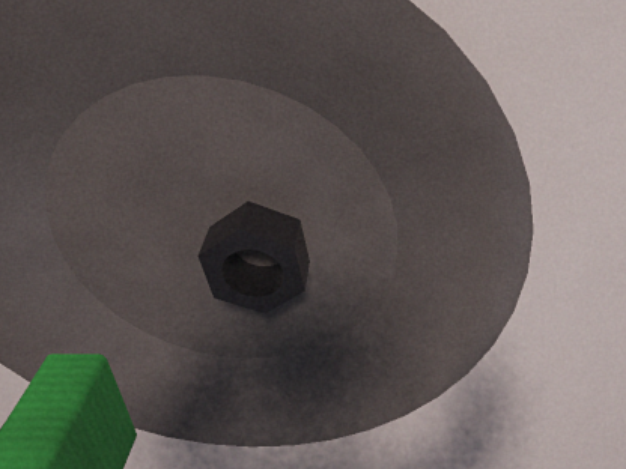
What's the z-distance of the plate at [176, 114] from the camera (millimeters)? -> The plate at [176, 114] sits about 196 mm away.
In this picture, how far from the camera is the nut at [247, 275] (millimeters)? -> It's roughly 222 mm from the lens.
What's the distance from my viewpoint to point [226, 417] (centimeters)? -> Estimated at 26.8 cm.
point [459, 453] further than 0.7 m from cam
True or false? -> False.
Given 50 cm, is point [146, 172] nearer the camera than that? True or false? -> True.
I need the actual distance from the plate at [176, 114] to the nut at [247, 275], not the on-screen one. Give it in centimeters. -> Around 6.0 cm.
